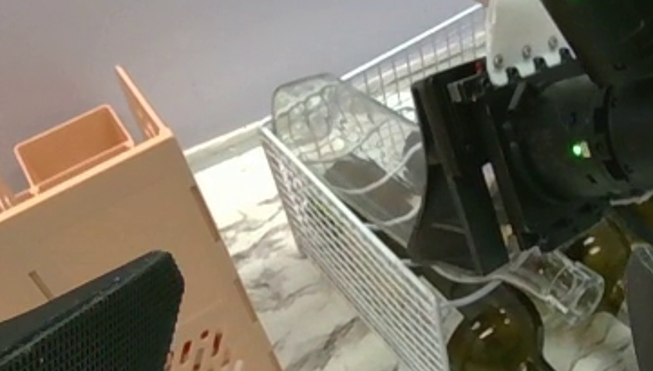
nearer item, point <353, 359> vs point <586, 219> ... point <586, 219>
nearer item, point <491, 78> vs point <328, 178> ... point <491, 78>
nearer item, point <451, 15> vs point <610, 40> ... point <610, 40>
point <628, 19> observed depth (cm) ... 26.7
